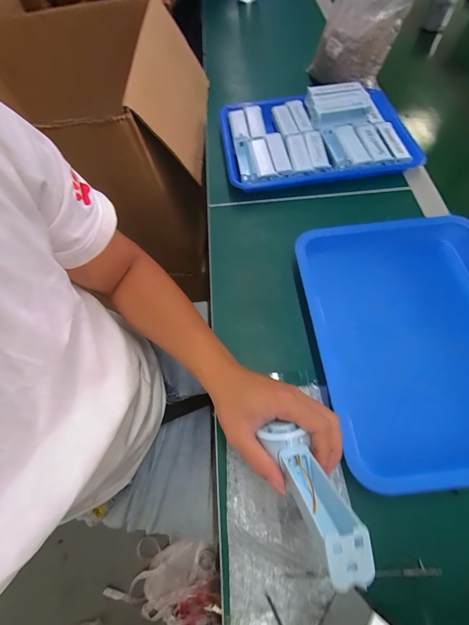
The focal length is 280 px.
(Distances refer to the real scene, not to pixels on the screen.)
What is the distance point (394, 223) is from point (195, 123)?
0.438m

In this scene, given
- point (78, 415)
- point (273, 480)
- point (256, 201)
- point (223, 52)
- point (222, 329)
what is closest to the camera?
point (273, 480)

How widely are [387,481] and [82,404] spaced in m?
0.317

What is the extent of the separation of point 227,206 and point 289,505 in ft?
1.460

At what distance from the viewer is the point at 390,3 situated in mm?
521

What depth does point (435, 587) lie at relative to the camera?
239 mm

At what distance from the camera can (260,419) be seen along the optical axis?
257 mm

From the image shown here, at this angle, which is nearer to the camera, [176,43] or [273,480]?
[273,480]

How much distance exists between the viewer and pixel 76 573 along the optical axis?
81.3 centimetres

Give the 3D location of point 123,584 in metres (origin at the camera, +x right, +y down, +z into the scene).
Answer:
(-0.324, 0.800, 0.804)

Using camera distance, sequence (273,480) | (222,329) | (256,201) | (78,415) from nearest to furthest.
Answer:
(273,480) → (78,415) → (222,329) → (256,201)

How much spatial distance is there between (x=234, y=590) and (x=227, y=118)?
706 millimetres

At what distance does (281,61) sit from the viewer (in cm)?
82.0

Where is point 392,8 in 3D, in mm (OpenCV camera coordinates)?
(291, -559, 532)

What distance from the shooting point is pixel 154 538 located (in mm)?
830

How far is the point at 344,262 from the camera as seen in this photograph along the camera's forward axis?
42.7 centimetres

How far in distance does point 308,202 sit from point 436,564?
1.616 feet

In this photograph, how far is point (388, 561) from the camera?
24.9cm

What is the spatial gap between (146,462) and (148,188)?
464 mm

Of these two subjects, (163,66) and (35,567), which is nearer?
(163,66)

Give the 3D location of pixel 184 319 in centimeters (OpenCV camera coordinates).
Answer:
(-6.1, 1.0, 35.0)

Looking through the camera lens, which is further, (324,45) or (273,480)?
(324,45)

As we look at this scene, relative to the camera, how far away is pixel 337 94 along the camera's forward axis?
1.773 feet
